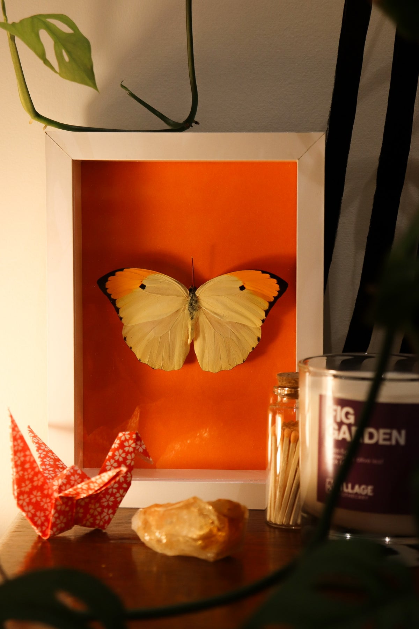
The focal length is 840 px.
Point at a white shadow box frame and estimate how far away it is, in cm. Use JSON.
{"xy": [70, 288], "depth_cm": 42.7}
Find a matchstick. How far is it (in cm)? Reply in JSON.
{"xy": [272, 474], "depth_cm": 38.8}
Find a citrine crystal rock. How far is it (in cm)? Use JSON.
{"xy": [193, 527], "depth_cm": 34.8}
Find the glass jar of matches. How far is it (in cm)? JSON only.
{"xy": [284, 454], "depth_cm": 38.5}
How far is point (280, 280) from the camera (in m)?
0.427
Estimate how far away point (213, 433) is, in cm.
43.8
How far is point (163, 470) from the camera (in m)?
0.436
